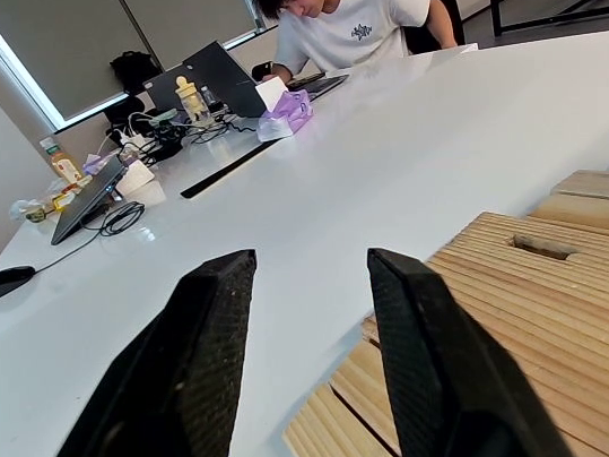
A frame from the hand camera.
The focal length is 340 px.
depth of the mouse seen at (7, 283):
62.7cm
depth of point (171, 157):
102.9cm
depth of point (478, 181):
33.7cm
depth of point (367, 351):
20.5cm
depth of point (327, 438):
17.4cm
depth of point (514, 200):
29.5cm
